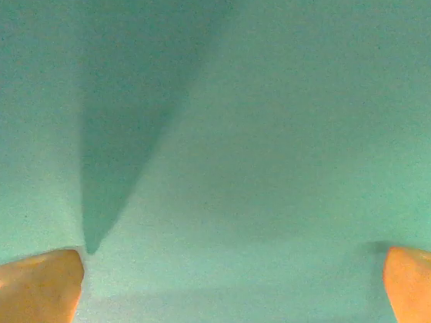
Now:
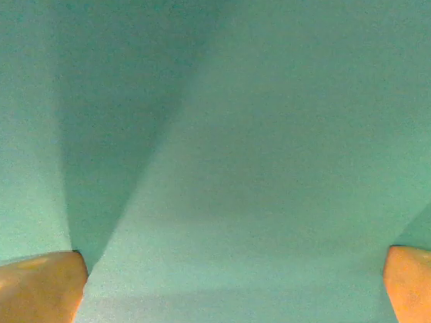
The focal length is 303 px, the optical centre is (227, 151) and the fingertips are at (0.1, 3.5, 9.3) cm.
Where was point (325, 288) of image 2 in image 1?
[322, 286]
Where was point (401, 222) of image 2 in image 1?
[395, 222]
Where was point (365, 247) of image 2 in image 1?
[361, 246]
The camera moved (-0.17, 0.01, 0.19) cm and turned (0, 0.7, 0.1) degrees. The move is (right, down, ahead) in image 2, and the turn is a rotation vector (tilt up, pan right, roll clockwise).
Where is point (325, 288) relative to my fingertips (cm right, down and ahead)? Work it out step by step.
Match in image 1: (322, 286)
Lens distortion: small
Corrected for the turn = (322, 286) rotated by (0, -0.7, -0.1) degrees = (318, 285)
Parallax in x = 318 - 325 = -7 px, too small to triangulate
Estimated depth ≈ 9.8 cm
Right of the camera = (x - centre x) * depth / focal length = (325 - 227) * 9.8 / 303 = 3.2 cm
Down from the camera = (y - centre y) * depth / focal length = (288 - 151) * 9.8 / 303 = 4.4 cm
From the fingertips = (right, down, depth) - fingertips = (3.2, 4.4, 9.8) - (0.1, 3.5, 9.3) = (3.1, 0.9, 0.5) cm
Is that point where the fingertips would close? maybe
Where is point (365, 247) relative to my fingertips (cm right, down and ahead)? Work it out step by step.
Match in image 1: (361, 246)
Lens distortion: small
Corrected for the turn = (361, 246) rotated by (0, -0.7, -0.1) degrees = (357, 245)
Parallax in x = 357 - 365 = -8 px, too small to triangulate
Estimated depth ≈ 9.1 cm
Right of the camera = (x - centre x) * depth / focal length = (365 - 227) * 9.1 / 303 = 4.1 cm
Down from the camera = (y - centre y) * depth / focal length = (247 - 151) * 9.1 / 303 = 2.9 cm
From the fingertips = (right, down, depth) - fingertips = (4.1, 2.9, 9.1) - (0.1, 3.5, 9.3) = (4.0, -0.6, -0.2) cm
Is that point where the fingertips would close? maybe
